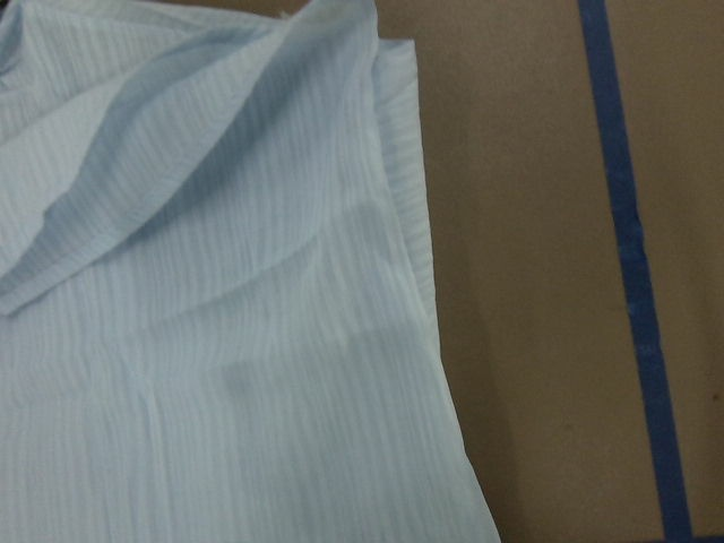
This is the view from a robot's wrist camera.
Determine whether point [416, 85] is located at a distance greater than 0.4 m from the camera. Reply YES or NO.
NO

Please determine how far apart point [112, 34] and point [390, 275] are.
The distance of point [112, 34] from point [390, 275] is about 0.163 m.

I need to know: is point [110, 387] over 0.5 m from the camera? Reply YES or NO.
NO

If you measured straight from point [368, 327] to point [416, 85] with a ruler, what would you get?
The straight-line distance between point [368, 327] and point [416, 85] is 0.099 m.

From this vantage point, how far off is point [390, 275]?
From where the picture was taken, point [390, 275] is about 0.206 m away.

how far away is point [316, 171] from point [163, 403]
The distance from point [163, 403] to point [316, 171] is 0.118 m.

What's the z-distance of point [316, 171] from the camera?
In camera coordinates, point [316, 171] has a depth of 0.213 m.

